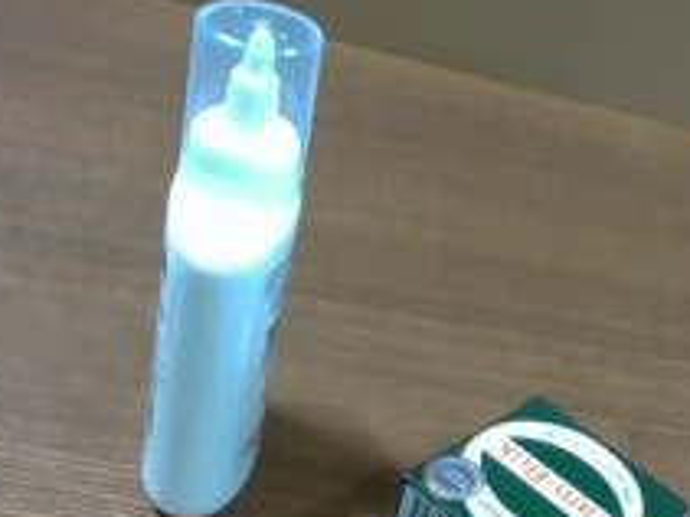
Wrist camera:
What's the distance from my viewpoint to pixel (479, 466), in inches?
Around 12.1 in.
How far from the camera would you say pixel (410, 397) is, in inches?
Around 14.5 in.
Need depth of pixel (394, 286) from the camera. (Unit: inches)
Around 16.6 in.
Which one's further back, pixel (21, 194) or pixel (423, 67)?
Pixel (423, 67).
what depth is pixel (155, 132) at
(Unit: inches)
Around 19.3 in.
